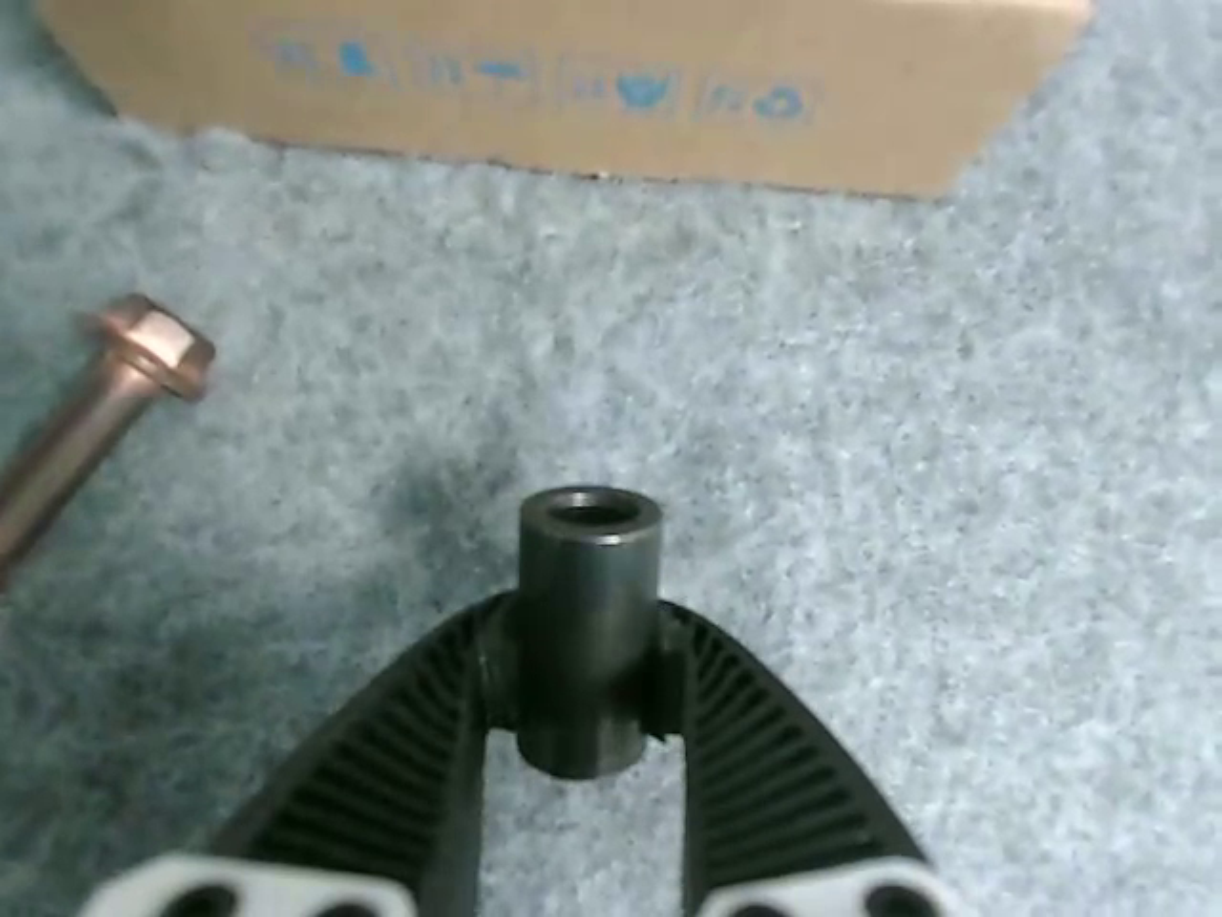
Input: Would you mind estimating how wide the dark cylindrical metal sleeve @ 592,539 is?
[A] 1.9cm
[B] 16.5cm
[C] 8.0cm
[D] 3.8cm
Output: [A] 1.9cm
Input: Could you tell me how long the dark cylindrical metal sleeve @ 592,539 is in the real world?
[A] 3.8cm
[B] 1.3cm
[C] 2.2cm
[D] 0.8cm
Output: [A] 3.8cm
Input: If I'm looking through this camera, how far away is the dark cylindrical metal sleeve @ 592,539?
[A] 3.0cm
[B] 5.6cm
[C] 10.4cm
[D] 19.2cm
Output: [C] 10.4cm
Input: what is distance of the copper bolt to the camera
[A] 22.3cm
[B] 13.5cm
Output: [B] 13.5cm
